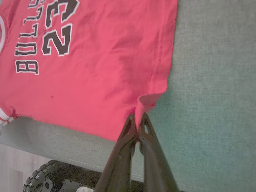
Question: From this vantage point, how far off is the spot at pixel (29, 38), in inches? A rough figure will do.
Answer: 10 inches from the camera.

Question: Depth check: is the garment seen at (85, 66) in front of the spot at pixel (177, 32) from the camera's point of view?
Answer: no

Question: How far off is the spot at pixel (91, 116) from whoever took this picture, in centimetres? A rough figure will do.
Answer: Depth: 16 centimetres.

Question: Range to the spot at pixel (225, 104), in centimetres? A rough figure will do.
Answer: Maybe 12 centimetres.

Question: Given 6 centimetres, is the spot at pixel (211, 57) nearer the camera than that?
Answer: no

